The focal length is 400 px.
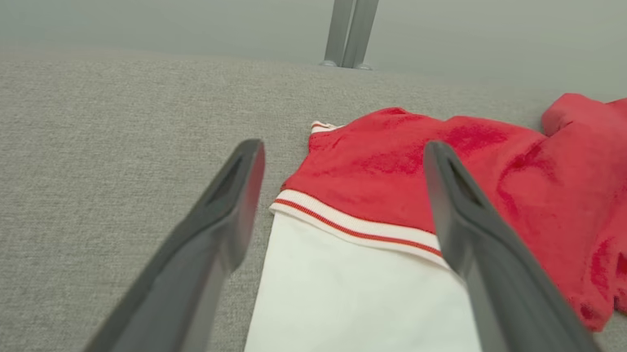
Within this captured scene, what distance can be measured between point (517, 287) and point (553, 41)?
84.6 cm

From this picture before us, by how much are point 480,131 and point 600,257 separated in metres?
0.099

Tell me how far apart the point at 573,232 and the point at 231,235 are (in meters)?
0.199

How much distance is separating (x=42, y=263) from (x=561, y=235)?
25.6 cm

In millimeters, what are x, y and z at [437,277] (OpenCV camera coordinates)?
(65, 52, 210)

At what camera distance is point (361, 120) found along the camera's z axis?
0.278 metres

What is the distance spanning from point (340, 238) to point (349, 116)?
5.24 inches

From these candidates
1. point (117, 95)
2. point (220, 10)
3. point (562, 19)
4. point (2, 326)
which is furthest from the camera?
point (562, 19)

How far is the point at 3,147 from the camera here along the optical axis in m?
0.240

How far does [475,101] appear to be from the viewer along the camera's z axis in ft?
1.270

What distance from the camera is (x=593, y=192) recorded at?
21.9 cm

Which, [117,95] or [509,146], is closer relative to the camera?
[509,146]

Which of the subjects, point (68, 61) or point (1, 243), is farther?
point (68, 61)

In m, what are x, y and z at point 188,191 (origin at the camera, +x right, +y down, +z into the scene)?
(-0.071, 0.008, 0.233)

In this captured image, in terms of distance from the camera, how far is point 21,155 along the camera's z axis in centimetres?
23.6

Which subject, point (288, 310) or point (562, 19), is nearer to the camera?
point (288, 310)

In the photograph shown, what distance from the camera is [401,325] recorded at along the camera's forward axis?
7.51 inches

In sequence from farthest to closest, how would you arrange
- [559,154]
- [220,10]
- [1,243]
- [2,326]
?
[220,10] > [559,154] > [1,243] > [2,326]

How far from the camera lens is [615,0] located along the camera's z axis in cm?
68.8

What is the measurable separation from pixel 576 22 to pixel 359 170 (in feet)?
2.392

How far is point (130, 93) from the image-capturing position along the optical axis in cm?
30.4

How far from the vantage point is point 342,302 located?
0.639 ft

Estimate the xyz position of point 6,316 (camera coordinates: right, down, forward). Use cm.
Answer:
(-12.6, 5.8, 17.0)
